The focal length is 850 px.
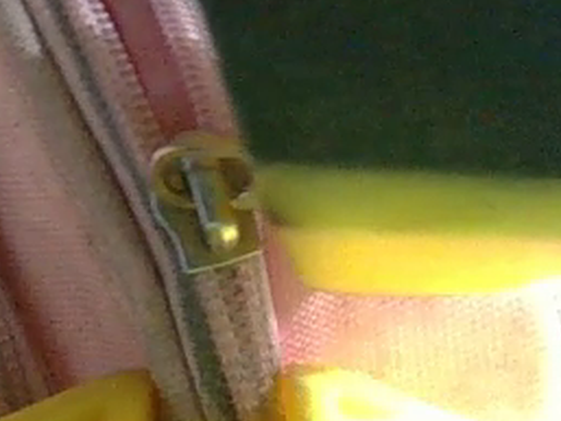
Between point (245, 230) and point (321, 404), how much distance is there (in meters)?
0.02

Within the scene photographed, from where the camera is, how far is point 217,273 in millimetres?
84

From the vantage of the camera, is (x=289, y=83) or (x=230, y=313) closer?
(x=289, y=83)

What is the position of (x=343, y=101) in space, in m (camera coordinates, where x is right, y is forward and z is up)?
(0.003, 0.043, 0.005)

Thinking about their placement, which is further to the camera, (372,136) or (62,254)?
(62,254)

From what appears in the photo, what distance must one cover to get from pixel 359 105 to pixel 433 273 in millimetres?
20

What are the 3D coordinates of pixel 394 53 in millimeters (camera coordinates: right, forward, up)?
(5, 41, 8)

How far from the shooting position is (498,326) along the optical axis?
0.11 meters

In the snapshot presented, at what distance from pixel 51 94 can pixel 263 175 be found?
0.166 ft

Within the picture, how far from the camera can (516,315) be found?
0.356 ft

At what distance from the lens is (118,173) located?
0.09 metres

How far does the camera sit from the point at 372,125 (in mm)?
44

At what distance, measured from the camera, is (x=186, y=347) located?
3.32 inches

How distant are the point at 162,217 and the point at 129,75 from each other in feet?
0.05

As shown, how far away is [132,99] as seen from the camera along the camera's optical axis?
87mm

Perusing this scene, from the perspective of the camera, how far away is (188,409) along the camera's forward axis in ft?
0.28

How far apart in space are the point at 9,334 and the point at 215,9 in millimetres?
70

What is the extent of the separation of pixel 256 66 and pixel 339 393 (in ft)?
0.17

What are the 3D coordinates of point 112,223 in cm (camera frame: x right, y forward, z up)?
(-1.8, 8.9, -0.1)

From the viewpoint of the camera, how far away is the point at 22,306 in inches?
3.87

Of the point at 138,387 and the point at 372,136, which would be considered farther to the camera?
the point at 138,387
